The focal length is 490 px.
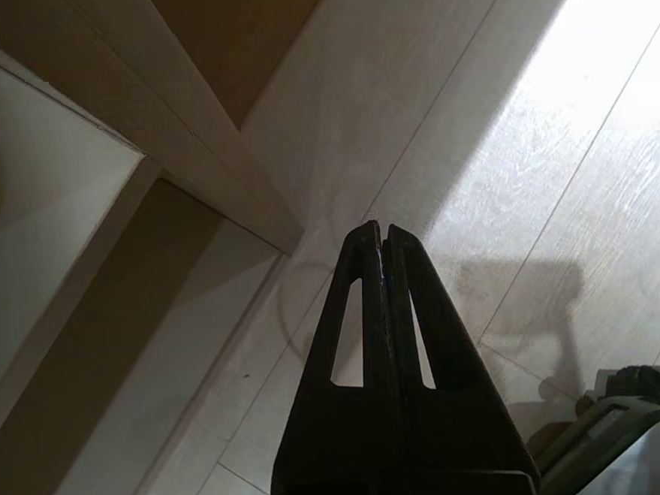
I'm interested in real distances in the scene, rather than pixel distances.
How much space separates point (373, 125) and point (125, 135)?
18.40 inches

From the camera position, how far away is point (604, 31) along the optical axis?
0.604 meters

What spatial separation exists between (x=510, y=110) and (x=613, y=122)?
128 mm

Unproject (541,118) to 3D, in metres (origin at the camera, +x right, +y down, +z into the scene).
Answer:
(0.263, -0.160, 0.603)

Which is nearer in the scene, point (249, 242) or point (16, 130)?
point (16, 130)

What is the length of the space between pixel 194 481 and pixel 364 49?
58.3 centimetres

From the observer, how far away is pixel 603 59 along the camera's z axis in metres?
0.603

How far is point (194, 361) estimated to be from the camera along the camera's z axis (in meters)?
0.540

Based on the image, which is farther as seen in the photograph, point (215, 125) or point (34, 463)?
point (34, 463)

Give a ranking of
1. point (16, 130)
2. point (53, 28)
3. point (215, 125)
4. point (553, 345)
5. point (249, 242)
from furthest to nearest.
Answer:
1. point (553, 345)
2. point (249, 242)
3. point (215, 125)
4. point (16, 130)
5. point (53, 28)

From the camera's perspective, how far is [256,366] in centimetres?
61.1

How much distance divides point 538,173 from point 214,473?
55.1 cm

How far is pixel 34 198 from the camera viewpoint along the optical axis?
193 millimetres

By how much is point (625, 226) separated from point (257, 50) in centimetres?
50.9

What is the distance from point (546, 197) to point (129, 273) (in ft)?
1.646

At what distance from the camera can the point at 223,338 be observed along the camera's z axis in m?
0.540

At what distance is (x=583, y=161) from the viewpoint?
599mm

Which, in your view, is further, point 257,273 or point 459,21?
point 459,21

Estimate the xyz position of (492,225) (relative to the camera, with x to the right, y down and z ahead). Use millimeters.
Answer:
(201, -27, 602)

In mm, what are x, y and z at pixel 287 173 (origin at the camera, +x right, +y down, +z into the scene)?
(-53, -93, 618)

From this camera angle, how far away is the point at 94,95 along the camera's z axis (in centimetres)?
15.4

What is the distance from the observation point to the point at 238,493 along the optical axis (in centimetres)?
60.2

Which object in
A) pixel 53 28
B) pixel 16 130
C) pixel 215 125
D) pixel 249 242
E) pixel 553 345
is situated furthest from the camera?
pixel 553 345
